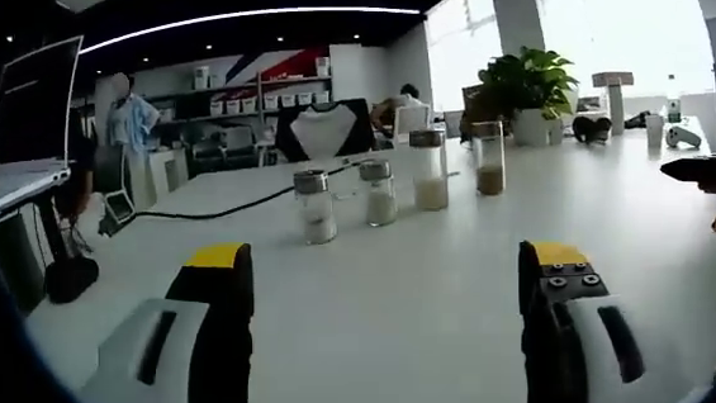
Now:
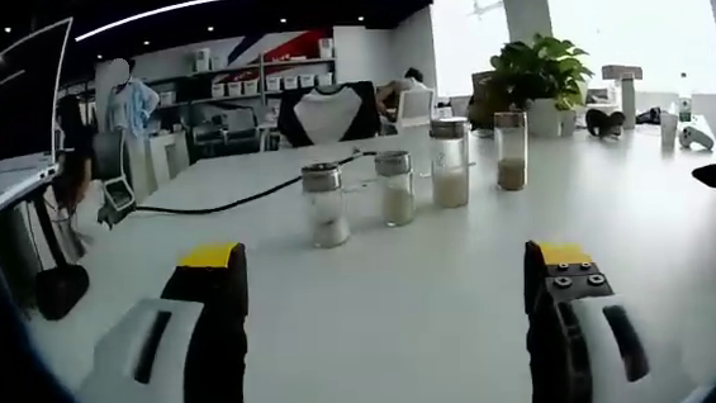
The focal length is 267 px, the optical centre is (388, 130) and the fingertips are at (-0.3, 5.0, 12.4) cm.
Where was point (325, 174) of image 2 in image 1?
[313, 178]
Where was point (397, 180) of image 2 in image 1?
[379, 185]
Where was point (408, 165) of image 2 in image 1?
[389, 171]
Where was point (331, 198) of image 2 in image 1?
[319, 199]
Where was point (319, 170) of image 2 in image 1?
[308, 175]
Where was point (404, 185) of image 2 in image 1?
[386, 189]
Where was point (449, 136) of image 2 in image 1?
[427, 144]
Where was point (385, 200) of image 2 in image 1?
[370, 203]
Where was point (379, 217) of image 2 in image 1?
[364, 218]
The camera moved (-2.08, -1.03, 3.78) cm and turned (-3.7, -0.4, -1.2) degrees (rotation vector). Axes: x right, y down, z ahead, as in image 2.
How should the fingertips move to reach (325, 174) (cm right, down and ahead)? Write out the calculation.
In image 1: (313, 178)
Lens distortion: small
Corrected for the turn = (313, 178) rotated by (3.7, 0.4, 1.2) degrees = (315, 159)
Disparity in y = 159 - 174 = -15 px
Pixels from centre = 159 - 130 = 29 px
Depth = (focal length · move down - pixels from centre · move ahead) / disparity = (267 · (-1.03) - 29 · 3.78) / (-15) = (-275.01 - 109.62) / (-15) = -384.63 / (-15) = 25.6 cm
Right of the camera ≈ -6.2 cm
Down from the camera ≈ 4.4 cm
From the fingertips = (right, down, depth) - fingertips = (-6.2, 4.4, 25.6) - (-0.3, 5.0, 12.4) = (-5.9, -0.6, 13.2) cm
Would the fingertips close on that exact spot? no
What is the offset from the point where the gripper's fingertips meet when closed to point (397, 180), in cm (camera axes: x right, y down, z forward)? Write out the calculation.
In image 1: (379, 185)
Lens distortion: small
Corrected for the turn = (379, 185) rotated by (3.7, 0.4, 1.2) degrees = (380, 167)
Disparity in x = 380 - 397 = -17 px
Pixels from centre = 380 - 388 = -8 px
Depth = (focal length · move right - pixels from centre · move ahead) / disparity = (267 · (-2.08) - (-8) · 3.78) / (-17) = (-555.36 - (-30.24)) / (-17) = -525.12 / (-17) = 30.9 cm
Right of the camera = (x - centre x) · depth / focal length = (397 - 388) · 30.9 / 267 = 1.0 cm
Down from the camera = (y - centre y) · depth / focal length = (180 - 130) · 30.9 / 267 = 5.8 cm
From the fingertips = (right, down, depth) - fingertips = (1.0, 5.8, 30.9) - (-0.3, 5.0, 12.4) = (1.3, 0.8, 18.5) cm
Would the fingertips close on that exact spot? no
